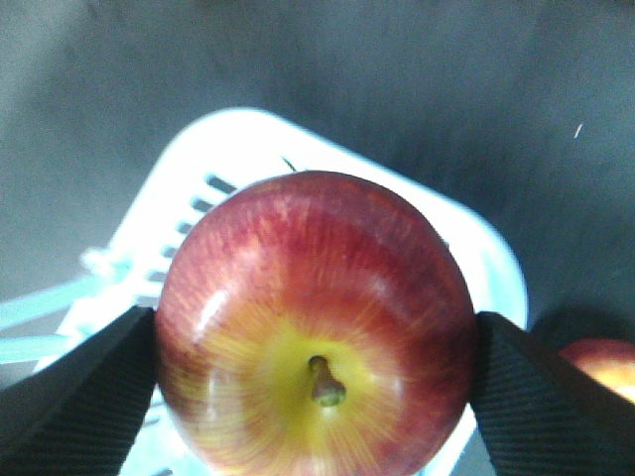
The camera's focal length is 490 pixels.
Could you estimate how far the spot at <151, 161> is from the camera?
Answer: About 461 mm.
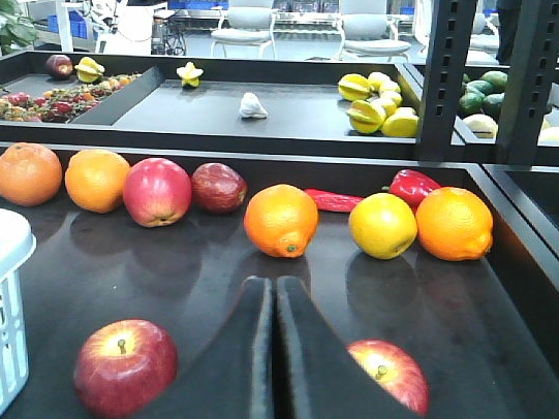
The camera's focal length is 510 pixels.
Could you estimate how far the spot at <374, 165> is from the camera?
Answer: About 771 mm.
